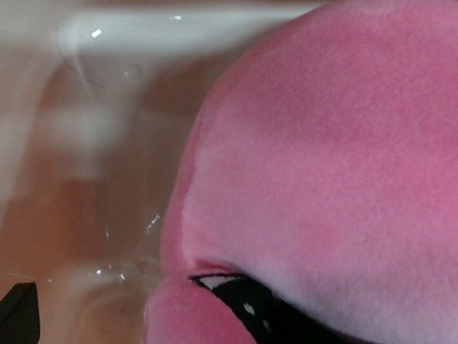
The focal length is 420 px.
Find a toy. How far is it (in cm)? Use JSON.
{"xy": [355, 175], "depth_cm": 11.6}
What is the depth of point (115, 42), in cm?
21.3
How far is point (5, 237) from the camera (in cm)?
19.9
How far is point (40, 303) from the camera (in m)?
0.222
